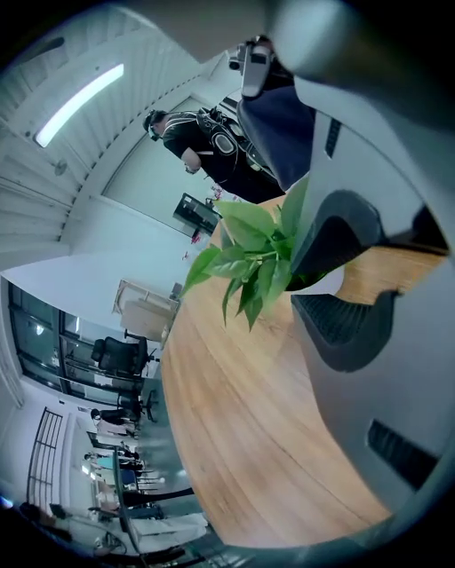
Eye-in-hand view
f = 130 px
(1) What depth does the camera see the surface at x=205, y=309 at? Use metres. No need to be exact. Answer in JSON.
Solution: {"result_m": 0.5}
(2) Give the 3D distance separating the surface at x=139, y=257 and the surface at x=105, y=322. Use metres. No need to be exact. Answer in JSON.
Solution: {"result_m": 1.6}
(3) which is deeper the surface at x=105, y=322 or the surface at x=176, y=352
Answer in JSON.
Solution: {"result": "surface at x=105, y=322"}
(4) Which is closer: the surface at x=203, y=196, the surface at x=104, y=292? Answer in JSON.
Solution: {"result": "surface at x=104, y=292"}
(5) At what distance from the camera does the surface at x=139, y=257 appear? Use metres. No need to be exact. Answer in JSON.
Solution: {"result_m": 2.4}
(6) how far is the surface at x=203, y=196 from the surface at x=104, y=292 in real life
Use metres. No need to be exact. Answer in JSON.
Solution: {"result_m": 2.9}
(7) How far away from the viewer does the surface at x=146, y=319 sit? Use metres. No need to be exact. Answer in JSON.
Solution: {"result_m": 2.4}
